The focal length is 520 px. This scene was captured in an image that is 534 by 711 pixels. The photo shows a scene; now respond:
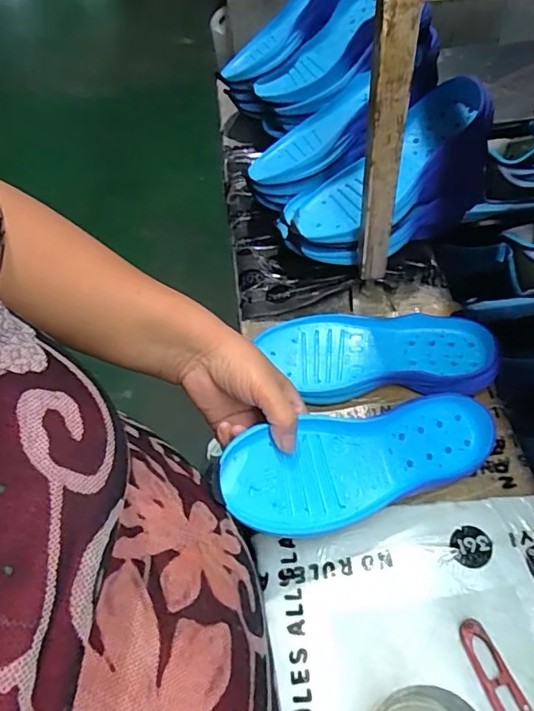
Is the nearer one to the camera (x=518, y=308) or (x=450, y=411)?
(x=450, y=411)

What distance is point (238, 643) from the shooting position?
29.0 centimetres

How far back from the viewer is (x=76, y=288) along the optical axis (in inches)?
15.73

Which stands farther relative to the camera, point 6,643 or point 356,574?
point 356,574

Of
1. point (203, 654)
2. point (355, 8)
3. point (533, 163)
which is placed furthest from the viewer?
point (533, 163)

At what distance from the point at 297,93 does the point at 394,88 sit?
1.114ft

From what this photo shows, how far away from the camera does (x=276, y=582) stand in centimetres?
41.6

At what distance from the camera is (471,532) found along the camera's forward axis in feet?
1.37

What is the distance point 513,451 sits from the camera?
45.6 cm

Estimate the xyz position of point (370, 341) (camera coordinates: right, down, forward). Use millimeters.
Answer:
(106, -15, 514)

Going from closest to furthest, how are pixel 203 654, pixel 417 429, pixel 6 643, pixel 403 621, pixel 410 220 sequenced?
pixel 6 643
pixel 203 654
pixel 403 621
pixel 417 429
pixel 410 220

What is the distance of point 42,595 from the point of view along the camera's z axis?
0.19 metres

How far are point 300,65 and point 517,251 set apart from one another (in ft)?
1.24

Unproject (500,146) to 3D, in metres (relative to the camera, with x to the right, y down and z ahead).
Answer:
(0.343, -0.306, 0.709)

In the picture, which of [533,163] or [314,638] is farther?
[533,163]

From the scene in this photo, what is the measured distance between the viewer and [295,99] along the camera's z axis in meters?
0.65

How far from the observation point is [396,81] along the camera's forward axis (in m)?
0.35

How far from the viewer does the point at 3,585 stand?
18.2 centimetres

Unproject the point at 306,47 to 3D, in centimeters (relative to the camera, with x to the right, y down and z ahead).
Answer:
(5.5, -41.5, 66.9)

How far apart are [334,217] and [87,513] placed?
41.3 cm

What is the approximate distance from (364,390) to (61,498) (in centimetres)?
33.6

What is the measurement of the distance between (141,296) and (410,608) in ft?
1.03

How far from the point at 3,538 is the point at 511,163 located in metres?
0.76
